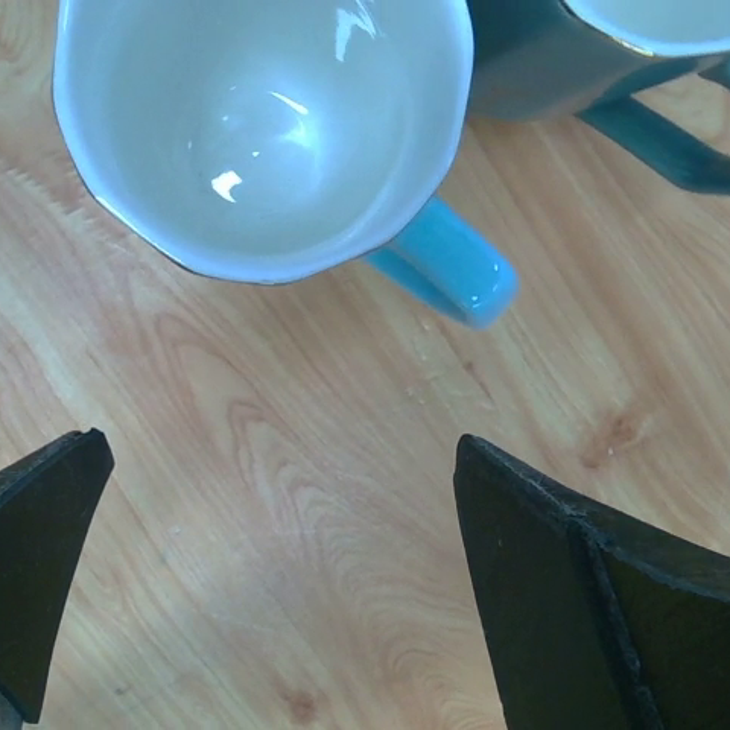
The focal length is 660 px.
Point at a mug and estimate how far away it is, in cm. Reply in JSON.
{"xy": [259, 117], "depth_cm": 22.2}
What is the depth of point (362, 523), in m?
0.26
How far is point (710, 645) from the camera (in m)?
0.06
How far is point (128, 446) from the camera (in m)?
0.25
